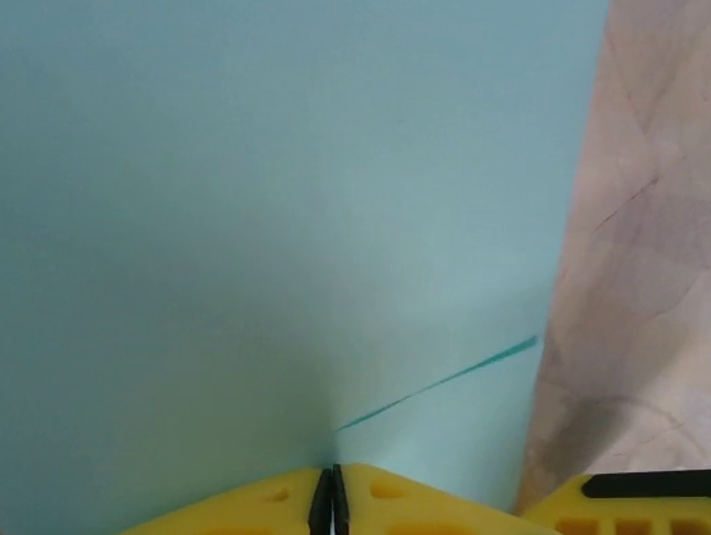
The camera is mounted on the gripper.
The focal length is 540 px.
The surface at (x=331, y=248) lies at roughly 3 inches from the camera.
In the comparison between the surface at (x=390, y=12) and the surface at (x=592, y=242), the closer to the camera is the surface at (x=390, y=12).
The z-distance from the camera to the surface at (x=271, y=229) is 3 inches.
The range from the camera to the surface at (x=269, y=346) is 3 inches.
